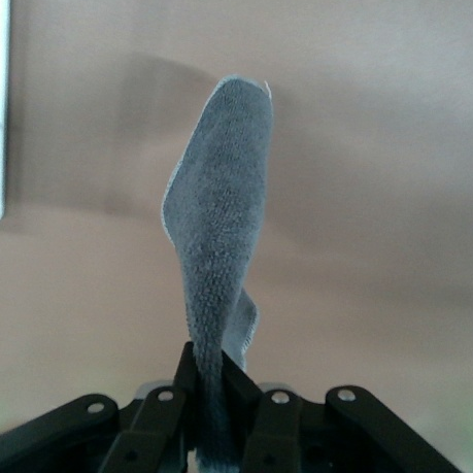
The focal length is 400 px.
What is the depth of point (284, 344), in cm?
56.9
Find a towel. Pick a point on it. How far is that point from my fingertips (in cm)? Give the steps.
Where the fingertips would meet: at (208, 381), depth: about 16.4 cm
Towel: at (213, 205), depth: about 14.7 cm
Forward = object depth - fingertip depth = 14.7 - 16.4 = -1.7 cm
Right of the fingertips: about 0.3 cm
Down from the fingertips: about -7.1 cm
Total distance = sqrt(forward^2 + right^2 + down^2) = sqrt((-1.7)^2 + 0.3^2 + (-7.1)^2) = 7.3 cm
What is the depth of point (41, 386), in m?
0.563
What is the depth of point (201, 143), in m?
0.161
